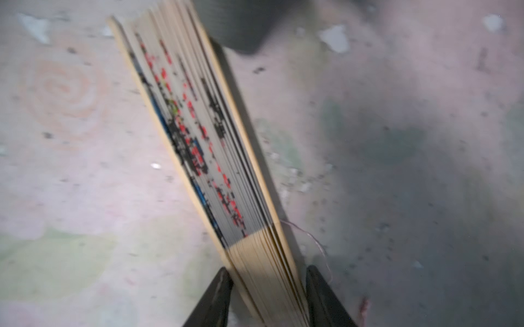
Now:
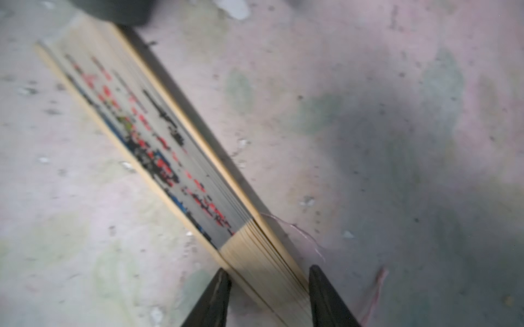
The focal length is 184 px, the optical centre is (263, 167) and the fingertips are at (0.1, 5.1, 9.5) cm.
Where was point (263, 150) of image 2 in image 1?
[347, 175]
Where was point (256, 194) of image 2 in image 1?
[336, 216]
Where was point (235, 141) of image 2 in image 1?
[322, 164]
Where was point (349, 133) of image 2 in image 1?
[428, 166]
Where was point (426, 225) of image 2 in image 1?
[496, 264]
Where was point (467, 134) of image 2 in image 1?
out of view
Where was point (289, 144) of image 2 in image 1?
[372, 171]
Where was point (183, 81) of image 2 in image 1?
[282, 105]
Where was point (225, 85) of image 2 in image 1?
[320, 112]
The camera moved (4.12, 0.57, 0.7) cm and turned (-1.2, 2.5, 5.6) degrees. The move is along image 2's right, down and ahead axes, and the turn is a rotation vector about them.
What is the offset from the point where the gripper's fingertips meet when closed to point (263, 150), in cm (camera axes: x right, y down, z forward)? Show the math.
In image 1: (347, 175)
Lens distortion: small
With the camera's turn undone = (347, 175) rotated by (1.2, -2.5, -5.6) degrees = (338, 163)
Parallax in x = 338 - 263 = 75 px
Pixels from centre = 338 - 263 = 75 px
Depth = (focal length · move right - pixels from centre · move ahead) / parallax = (184 · 4.12 - 75 · 0.7) / 75 = (758.08 - 52.5) / 75 = 705.58 / 75 = 9.4 cm
Right of the camera = (x - centre x) · depth / focal length = (263 - 263) · 9.4 / 184 = 0.0 cm
Down from the camera = (y - centre y) · depth / focal length = (150 - 167) · 9.4 / 184 = -0.9 cm
Offset = (right, down, depth) - fingertips = (0.0, -0.9, 9.4) - (0.1, 5.1, 9.5) = (-0.1, -6.0, -0.1) cm
Between the fingers? no
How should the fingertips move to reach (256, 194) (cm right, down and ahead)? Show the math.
In image 1: (336, 216)
Lens distortion: small
With the camera's turn undone = (336, 216) rotated by (1.2, -2.5, -5.6) degrees = (331, 204)
Parallax in x = 331 - 256 = 75 px
Pixels from centre = 331 - 263 = 68 px
Depth = (focal length · move right - pixels from centre · move ahead) / parallax = (184 · 4.12 - 68 · 0.7) / 75 = (758.08 - 47.6) / 75 = 710.48 / 75 = 9.5 cm
Right of the camera = (x - centre x) · depth / focal length = (256 - 263) · 9.5 / 184 = -0.4 cm
Down from the camera = (y - centre y) · depth / focal length = (194 - 167) · 9.5 / 184 = 1.4 cm
Offset = (right, down, depth) - fingertips = (-0.4, 1.4, 9.5) - (0.1, 5.1, 9.5) = (-0.5, -3.7, 0.0) cm
Between the fingers? no
